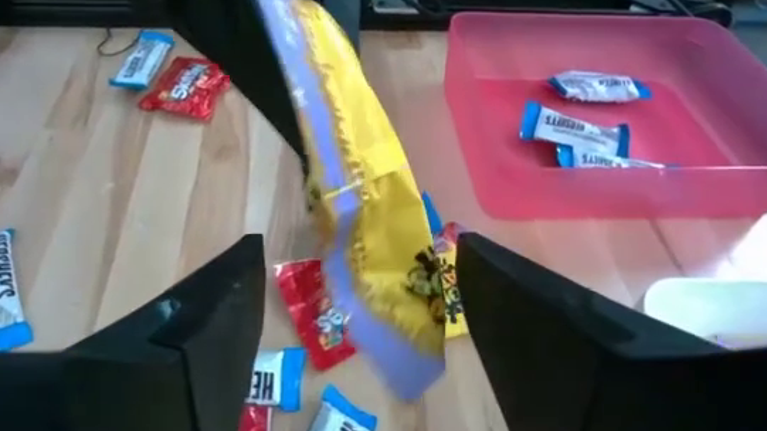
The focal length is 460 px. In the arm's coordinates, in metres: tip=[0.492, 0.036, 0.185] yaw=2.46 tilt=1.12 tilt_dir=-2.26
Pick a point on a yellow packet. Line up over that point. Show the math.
Yellow packet: pixel (367, 204)
Spot straight below the gripper: (373, 258)
Gap right in the image: about -0.002 m
Gap up in the image: about 0.001 m
Image right, in the arm's axes = (cos(yaw), sin(yaw)) = (cos(2.46), sin(2.46)) = (-0.777, 0.630)
Image up, in the arm's axes = (-sin(yaw), cos(yaw)) = (-0.630, -0.777)
Move = gap right * image right + gap up * image up = -0.002 * (-0.777, 0.630) + 0.001 * (-0.630, -0.777) = (0.001, -0.002) m
Target = tip + move = (0.492, 0.036) + (0.001, -0.002) = (0.493, 0.034) m
Distance to move = sqrt(0.001^2 + (-0.002)^2) = 0.002 m
Lined up to begin with (within 0.02 m)? 0.002 < 0.02, so yes
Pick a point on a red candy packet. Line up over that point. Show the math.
Red candy packet: pixel (318, 318)
Spot straight below the gripper: (373, 258)
Gap right in the image: about -0.014 m
Gap up in the image: about 0.071 m (measured in the arm's xy plane; from this camera angle, the point appears below the landing spot)
Image right, in the arm's axes = (cos(yaw), sin(yaw)) = (cos(2.46), sin(2.46)) = (-0.777, 0.630)
Image up, in the arm's axes = (-sin(yaw), cos(yaw)) = (-0.630, -0.777)
Move = gap right * image right + gap up * image up = -0.014 * (-0.777, 0.630) + 0.071 * (-0.630, -0.777) = (-0.034, -0.064) m
Target = tip + move = (0.492, 0.036) + (-0.034, -0.064) = (0.458, -0.028) m
Distance to move = sqrt((-0.034)^2 + (-0.064)^2) = 0.072 m
Lined up to begin with (within 0.02 m)? 0.072 >= 0.02, so no
